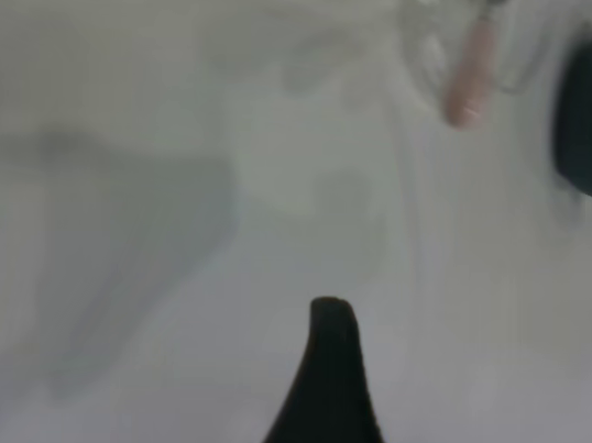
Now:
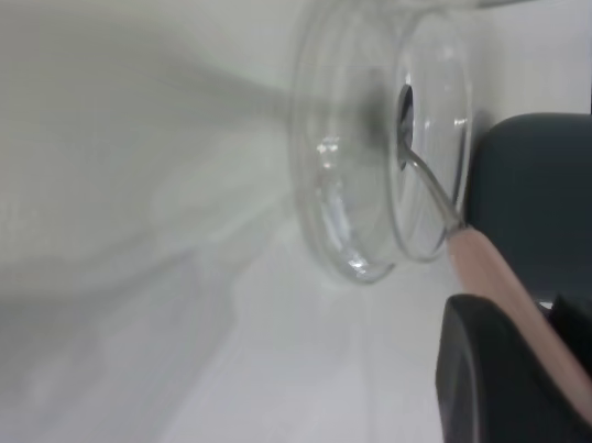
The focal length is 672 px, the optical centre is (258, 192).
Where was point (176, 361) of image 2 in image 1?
[297, 90]
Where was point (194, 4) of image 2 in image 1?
out of view
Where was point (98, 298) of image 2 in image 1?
[257, 15]
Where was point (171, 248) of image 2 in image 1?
[306, 7]
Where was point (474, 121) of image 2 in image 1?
[580, 32]
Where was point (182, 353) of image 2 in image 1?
[302, 88]
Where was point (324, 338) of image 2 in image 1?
[406, 143]
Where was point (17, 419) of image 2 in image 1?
[202, 65]
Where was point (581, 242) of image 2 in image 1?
out of view
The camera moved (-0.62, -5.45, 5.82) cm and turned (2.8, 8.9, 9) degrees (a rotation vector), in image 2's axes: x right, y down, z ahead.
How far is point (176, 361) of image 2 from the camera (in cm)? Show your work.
Match in image 1: (297, 90)
Lens distortion: small
Without the rotation = (297, 90) rotated by (-2.8, -8.9, -9) degrees = (179, 126)
Shift in y = 126 - 361 = -235 px
Pixels from centre = 126 - 192 = -66 px
Depth = (focal length * move down - pixels from centre * move ahead) / shift = (672 * (-5.45) - (-66) * 5.82) / (-235) = (-3662.4 - (-384.12)) / (-235) = -3278.28 / (-235) = 14.0 cm
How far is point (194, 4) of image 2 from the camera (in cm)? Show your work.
Match in image 1: out of view, so can't triangulate
Estimated depth ≈ 14.0 cm
